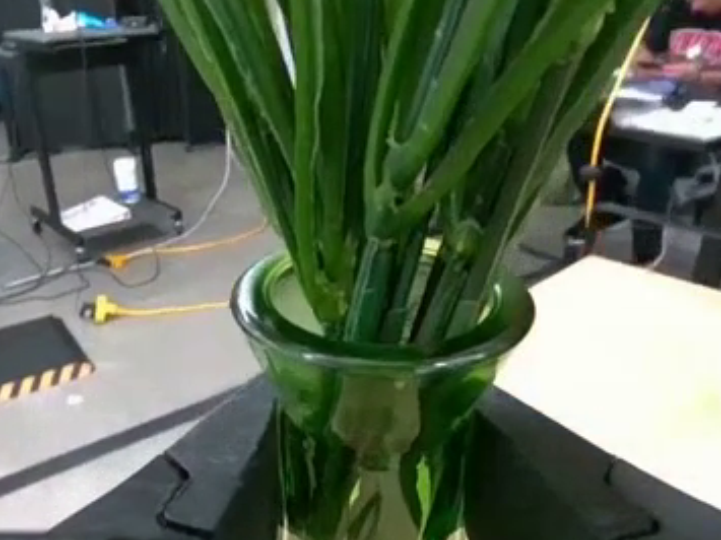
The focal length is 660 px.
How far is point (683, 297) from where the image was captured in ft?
1.242

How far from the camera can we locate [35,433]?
1.902 metres

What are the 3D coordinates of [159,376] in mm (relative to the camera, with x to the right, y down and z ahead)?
(-702, 372, 2221)

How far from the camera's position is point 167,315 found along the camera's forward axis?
2.628 m

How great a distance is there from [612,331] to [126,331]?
240.2cm

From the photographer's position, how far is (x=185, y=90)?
3.894 metres

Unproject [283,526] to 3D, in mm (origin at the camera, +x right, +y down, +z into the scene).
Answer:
(-11, 36, 91)

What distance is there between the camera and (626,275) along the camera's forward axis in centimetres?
40.4

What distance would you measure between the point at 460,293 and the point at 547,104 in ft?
0.073

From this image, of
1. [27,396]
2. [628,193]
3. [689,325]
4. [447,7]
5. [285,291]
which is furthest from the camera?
[628,193]

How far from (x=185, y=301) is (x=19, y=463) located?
3.564 feet

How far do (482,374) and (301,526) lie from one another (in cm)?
3.4

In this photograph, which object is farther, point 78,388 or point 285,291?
point 78,388

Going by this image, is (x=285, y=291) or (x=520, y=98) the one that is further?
(x=285, y=291)

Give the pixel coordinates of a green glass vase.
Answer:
[372, 451]

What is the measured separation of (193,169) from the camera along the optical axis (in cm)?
422.7

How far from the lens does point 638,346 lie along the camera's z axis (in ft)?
1.068

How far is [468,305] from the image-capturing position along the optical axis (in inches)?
3.08
